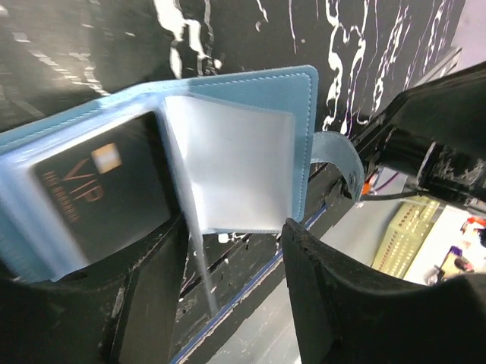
Query: For the next grasp on the black VIP credit card at x=99, y=193, shift left or shift right?
Result: left
Query: Sideways, where's the teal-blue card holder at x=250, y=84 compared to the fingertips in centimetres? Use signs: + is right.
Result: 0.8
Query: Compute the depth of the black VIP credit card at x=99, y=193 in camera coordinates. Measure in centimetres.
Result: 12.5
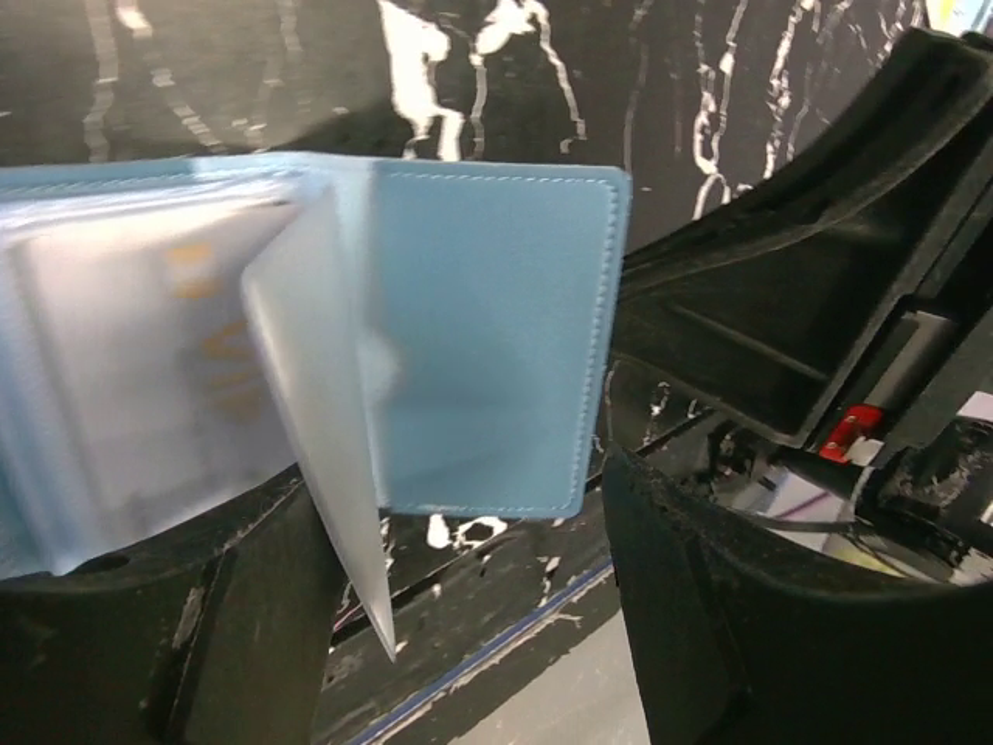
Query: For the next grasp on the small red tag at x=851, y=435, shift left or shift right?
Result: right
Query: Compute the depth of the small red tag at x=851, y=435 in camera coordinates. Measure in centimetres.
Result: 16.4
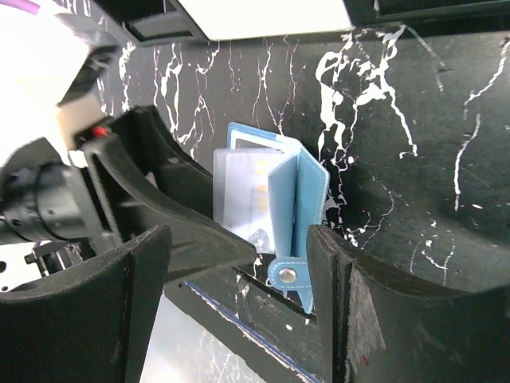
Query: For the next grasp on the holder at x=296, y=203, shift left or shift right?
Result: right
Query: Compute the depth of the holder at x=296, y=203 in camera coordinates. Measure in centimetres.
Result: 21.8
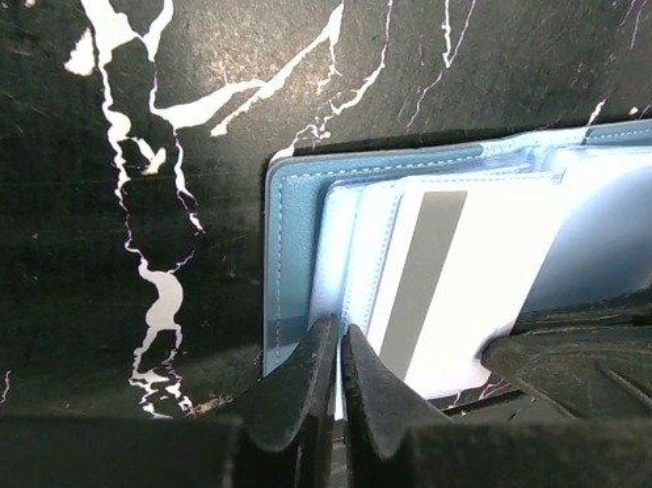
Query: For the next grasp on the white credit card at x=484, y=277, shift left or shift right?
Result: right
Query: Compute the depth of the white credit card at x=484, y=277 in camera coordinates. Measure in centimetres.
Result: 15.8
